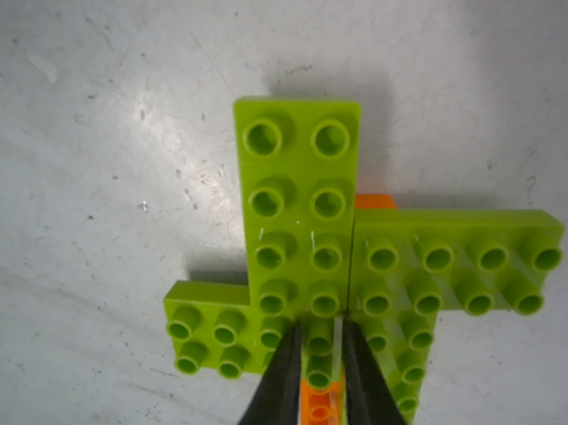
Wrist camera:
Input: Distance, please: fingertips to the lime-green lego brick @ (x=296, y=138). Round it.
Output: 7 cm
